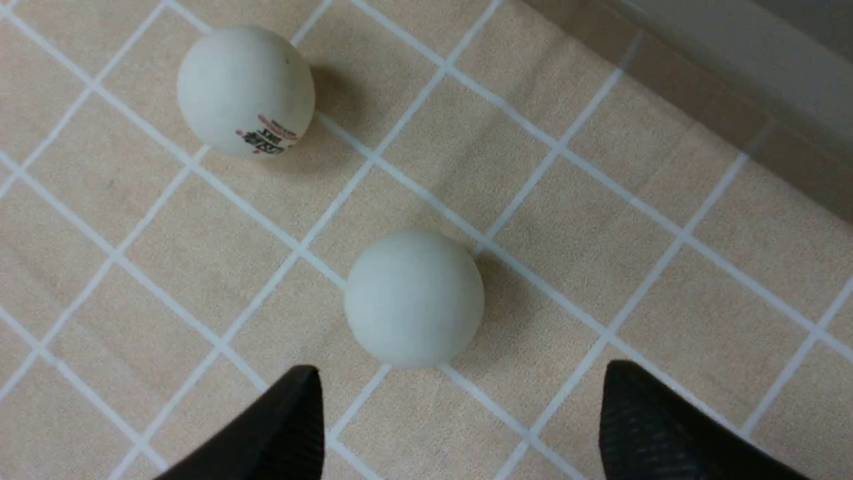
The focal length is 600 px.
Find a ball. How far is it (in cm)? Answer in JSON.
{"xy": [413, 297], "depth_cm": 15.8}
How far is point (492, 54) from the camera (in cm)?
20.5
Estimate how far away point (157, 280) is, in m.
0.202
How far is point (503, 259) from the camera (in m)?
0.195
